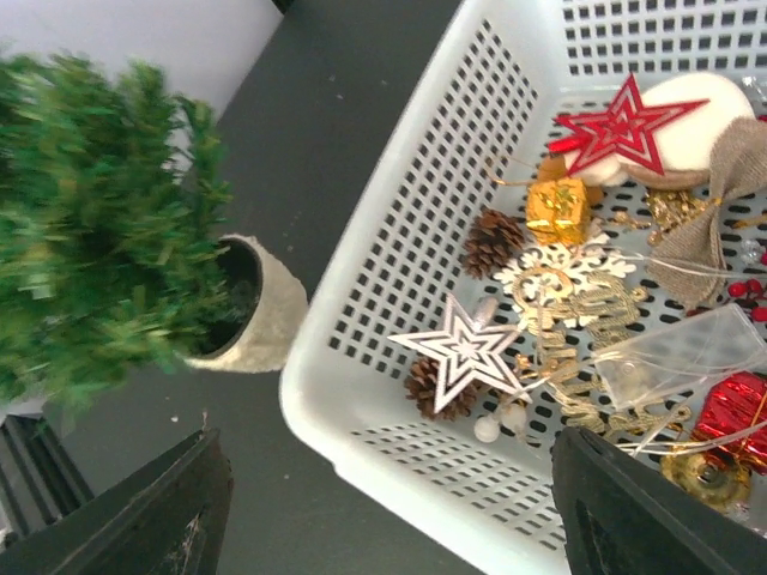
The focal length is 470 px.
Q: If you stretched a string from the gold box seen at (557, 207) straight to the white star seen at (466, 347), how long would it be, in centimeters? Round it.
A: 10 cm
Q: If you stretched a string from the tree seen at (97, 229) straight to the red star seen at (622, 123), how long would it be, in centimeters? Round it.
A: 31 cm
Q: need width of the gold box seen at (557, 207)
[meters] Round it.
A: 0.04 m
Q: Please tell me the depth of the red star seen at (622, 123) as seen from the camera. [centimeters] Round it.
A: 30 cm
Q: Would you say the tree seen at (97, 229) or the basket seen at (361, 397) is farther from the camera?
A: the basket
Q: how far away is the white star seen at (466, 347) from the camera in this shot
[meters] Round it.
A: 0.29 m
